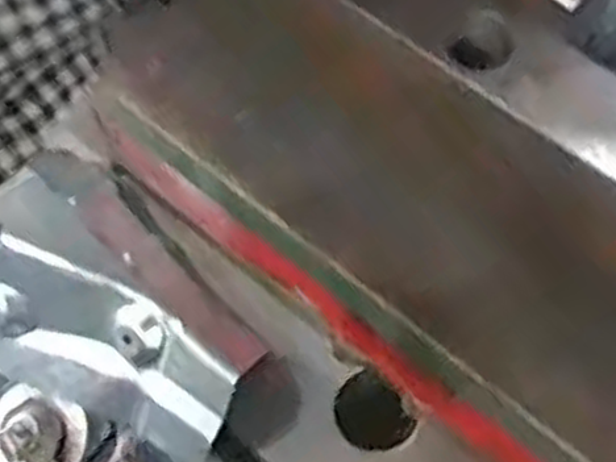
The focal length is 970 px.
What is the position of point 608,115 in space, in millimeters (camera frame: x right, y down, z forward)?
(120, -46, 387)

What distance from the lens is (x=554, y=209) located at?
1.478 ft

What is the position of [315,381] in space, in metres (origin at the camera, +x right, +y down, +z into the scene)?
(0.004, 0.091, 0.586)

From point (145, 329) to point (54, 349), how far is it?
62 mm

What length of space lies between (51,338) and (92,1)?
0.313m

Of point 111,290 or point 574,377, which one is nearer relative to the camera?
point 574,377

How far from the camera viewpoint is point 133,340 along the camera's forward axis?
575 mm

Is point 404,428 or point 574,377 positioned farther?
point 404,428

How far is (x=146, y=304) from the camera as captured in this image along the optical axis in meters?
0.570

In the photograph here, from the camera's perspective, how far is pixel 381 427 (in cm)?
57.4

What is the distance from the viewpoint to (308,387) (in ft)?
1.922

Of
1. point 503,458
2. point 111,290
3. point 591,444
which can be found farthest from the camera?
point 111,290

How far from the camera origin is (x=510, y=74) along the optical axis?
0.395m

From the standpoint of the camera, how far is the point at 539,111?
389 millimetres

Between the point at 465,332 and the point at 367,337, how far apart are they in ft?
0.282

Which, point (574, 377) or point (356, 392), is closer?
point (574, 377)

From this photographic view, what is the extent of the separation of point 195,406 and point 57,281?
4.40 inches

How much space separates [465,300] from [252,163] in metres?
0.133

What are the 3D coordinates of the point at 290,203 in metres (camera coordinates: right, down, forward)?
(-0.009, -0.014, 0.502)

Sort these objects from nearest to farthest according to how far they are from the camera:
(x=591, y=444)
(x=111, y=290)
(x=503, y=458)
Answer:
1. (x=591, y=444)
2. (x=503, y=458)
3. (x=111, y=290)

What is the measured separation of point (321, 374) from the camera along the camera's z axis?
1.924 feet

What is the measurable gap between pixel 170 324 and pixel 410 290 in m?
0.165

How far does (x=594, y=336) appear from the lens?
444 mm
